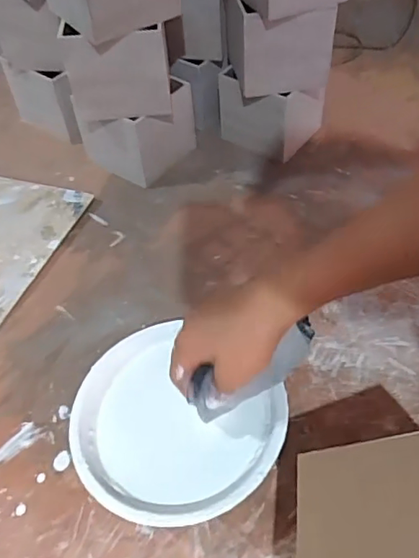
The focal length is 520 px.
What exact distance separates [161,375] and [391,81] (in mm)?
1759

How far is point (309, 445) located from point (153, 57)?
0.438 meters

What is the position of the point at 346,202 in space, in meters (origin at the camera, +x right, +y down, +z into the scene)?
(0.178, -0.099, 0.658)

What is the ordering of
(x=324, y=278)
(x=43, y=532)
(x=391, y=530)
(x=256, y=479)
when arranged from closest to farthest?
(x=391, y=530), (x=324, y=278), (x=256, y=479), (x=43, y=532)

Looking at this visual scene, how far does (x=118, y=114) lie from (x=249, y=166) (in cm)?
19.3

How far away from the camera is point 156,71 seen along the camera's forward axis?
593 mm

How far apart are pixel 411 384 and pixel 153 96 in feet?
1.409

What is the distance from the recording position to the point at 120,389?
0.480 m

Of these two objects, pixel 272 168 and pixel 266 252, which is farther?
pixel 272 168

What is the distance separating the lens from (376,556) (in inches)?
11.88

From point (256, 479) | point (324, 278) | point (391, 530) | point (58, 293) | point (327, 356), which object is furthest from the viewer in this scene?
point (58, 293)

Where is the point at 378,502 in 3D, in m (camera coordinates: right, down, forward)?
(0.103, 0.134, 0.320)

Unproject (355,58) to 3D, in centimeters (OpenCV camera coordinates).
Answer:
(57.9, -87.9, 196.7)

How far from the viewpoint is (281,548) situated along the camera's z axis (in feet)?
1.402

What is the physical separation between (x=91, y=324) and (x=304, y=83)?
15.31 inches

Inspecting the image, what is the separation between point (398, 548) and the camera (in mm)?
298

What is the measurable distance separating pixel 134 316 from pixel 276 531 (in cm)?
25.4

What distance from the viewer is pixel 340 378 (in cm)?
51.1

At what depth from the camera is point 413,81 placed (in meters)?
1.833

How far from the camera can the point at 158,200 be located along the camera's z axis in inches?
27.43

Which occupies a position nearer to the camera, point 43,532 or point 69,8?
point 43,532

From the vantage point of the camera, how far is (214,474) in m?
0.437
